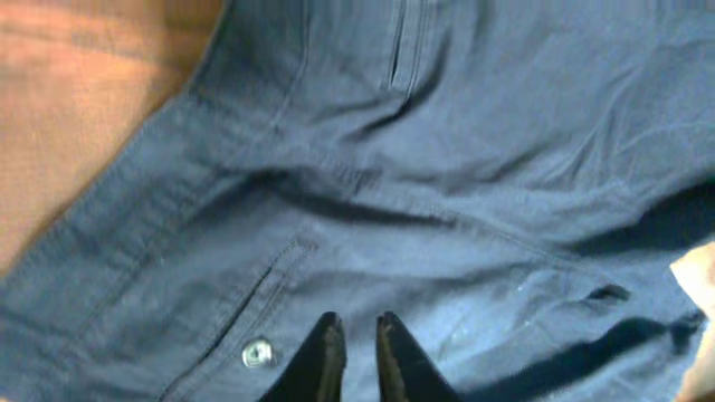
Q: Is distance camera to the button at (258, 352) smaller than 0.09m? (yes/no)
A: no
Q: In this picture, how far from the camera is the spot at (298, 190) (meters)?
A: Relative to the camera, the spot at (298, 190) sits at a depth of 0.209m.
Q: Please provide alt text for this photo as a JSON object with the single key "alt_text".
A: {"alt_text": "A wrist-camera view of a creased garment with stitched seams, spread over a brown surface."}
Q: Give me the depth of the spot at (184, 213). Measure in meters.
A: Along the camera's viewing axis, the spot at (184, 213) is 0.192m out.
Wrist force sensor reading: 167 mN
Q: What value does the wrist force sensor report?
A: 167 mN
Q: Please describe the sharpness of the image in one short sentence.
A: The image is somewhat soft and blurry, with little fine detail.
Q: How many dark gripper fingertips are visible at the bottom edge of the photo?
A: Two fingertips
